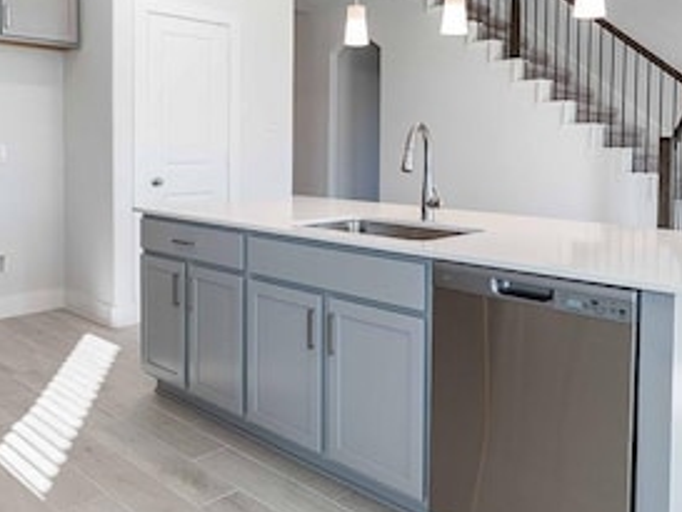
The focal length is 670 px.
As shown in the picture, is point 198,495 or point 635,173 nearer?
point 198,495

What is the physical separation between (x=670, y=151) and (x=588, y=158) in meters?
0.87

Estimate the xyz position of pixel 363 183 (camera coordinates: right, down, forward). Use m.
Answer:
(0.30, -0.89, 8.01)

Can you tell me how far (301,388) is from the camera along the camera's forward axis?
2547 millimetres

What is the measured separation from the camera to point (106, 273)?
15.2 feet

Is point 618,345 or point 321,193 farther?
point 321,193

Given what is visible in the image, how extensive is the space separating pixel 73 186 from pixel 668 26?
5.45 meters

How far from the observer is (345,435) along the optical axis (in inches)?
94.7

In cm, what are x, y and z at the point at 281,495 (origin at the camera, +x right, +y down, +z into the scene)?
(-19, 81, 251)

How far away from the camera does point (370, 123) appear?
26.3 feet

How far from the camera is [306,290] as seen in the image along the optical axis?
2.46m

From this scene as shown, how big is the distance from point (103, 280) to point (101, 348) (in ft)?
2.06

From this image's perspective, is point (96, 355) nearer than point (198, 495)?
No

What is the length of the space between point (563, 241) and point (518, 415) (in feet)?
2.01

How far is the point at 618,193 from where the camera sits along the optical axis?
5390 mm

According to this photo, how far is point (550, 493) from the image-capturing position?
1.83 m

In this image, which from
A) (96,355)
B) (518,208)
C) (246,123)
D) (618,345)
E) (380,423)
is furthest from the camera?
(518,208)

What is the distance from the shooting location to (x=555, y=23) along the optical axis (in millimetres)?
6579

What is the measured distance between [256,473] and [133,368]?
142 cm

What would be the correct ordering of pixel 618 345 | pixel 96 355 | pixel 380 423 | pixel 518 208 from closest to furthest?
pixel 618 345
pixel 380 423
pixel 96 355
pixel 518 208

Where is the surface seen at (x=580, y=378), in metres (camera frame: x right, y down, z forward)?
(0.61, 0.30, 1.70)

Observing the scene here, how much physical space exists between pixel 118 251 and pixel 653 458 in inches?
144

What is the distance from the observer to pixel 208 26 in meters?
4.75
